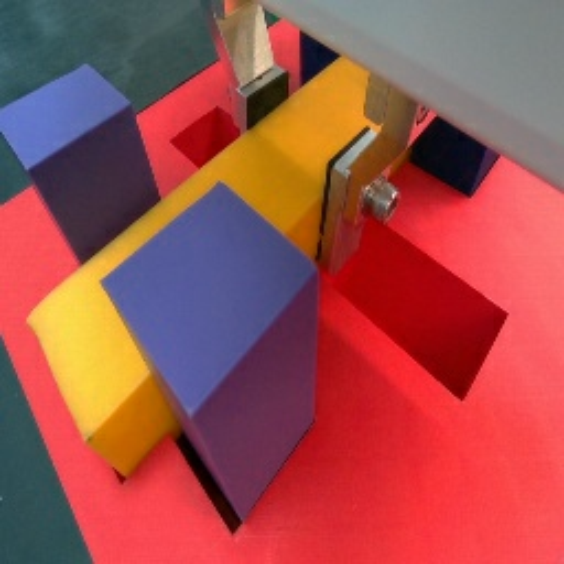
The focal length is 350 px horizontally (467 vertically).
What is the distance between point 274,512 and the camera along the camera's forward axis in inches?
3.73

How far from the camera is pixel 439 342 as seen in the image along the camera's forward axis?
5.87 inches

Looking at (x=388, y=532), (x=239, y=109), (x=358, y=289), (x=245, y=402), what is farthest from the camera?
(x=358, y=289)

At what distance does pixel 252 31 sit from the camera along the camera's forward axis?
0.12 meters

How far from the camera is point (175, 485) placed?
0.323 ft

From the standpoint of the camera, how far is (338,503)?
95 mm

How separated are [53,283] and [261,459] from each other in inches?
4.34

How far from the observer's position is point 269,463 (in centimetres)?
8.9

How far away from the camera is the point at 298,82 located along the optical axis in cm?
20.5

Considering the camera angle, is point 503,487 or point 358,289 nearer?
point 503,487

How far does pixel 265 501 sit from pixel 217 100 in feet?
0.55

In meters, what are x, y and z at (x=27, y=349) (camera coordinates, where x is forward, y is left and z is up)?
(0.126, 0.091, -0.018)

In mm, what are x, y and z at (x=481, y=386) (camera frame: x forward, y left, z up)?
(108, -65, -24)

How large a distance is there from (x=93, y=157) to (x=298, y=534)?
9.8 centimetres

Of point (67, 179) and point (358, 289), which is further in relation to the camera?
point (358, 289)

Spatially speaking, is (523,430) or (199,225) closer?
(199,225)

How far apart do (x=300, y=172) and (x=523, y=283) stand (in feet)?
0.28

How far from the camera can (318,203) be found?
0.12 meters

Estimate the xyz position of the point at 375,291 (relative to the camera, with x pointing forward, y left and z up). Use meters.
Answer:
(0.165, -0.048, -0.003)

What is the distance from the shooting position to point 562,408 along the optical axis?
103 mm

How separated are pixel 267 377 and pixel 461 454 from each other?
6.8 centimetres

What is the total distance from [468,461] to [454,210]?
0.08m

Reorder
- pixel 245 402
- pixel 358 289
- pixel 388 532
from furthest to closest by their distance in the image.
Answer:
pixel 358 289, pixel 388 532, pixel 245 402
